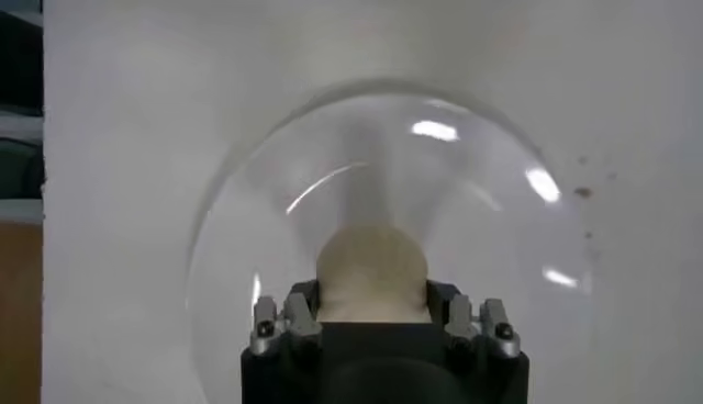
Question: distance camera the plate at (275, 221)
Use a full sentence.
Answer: From the lens, the plate at (275, 221) is about 30.6 centimetres away.

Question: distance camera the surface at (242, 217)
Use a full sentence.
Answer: From the lens, the surface at (242, 217) is about 30.2 centimetres away.

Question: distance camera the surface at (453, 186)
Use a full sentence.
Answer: From the lens, the surface at (453, 186) is about 31.2 centimetres away.

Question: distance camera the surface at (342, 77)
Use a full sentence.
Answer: From the lens, the surface at (342, 77) is about 32.1 centimetres away.

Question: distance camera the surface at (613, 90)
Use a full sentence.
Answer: From the lens, the surface at (613, 90) is about 35.8 centimetres away.

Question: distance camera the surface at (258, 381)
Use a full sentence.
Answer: From the lens, the surface at (258, 381) is about 12.8 centimetres away.

